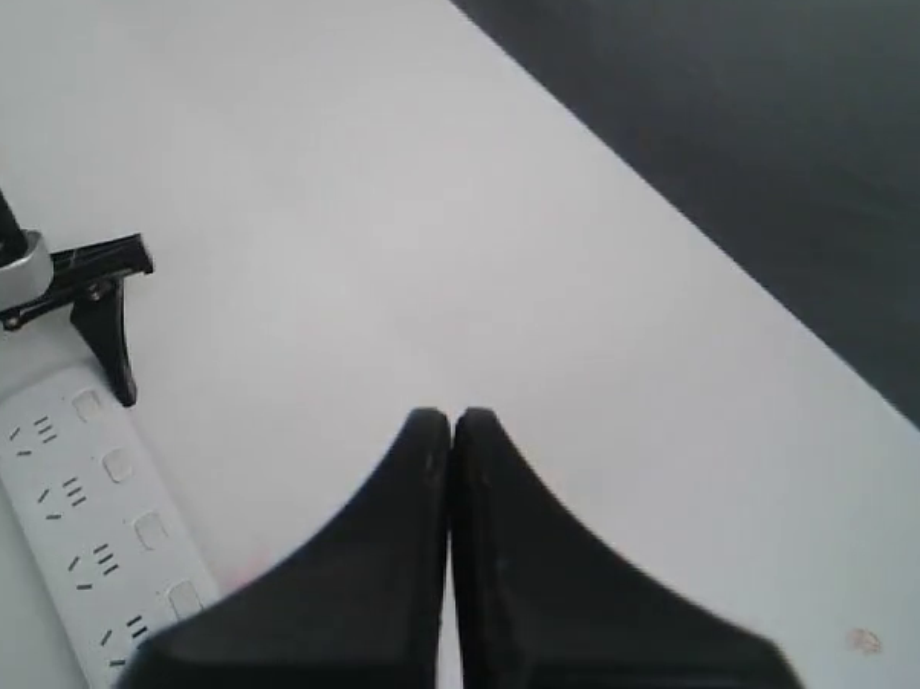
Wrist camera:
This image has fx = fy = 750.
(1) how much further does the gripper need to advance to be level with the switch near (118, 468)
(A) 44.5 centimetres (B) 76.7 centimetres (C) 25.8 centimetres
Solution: C
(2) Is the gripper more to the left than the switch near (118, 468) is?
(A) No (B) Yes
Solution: A
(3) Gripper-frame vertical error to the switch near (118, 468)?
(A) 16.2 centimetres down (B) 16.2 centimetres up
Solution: A
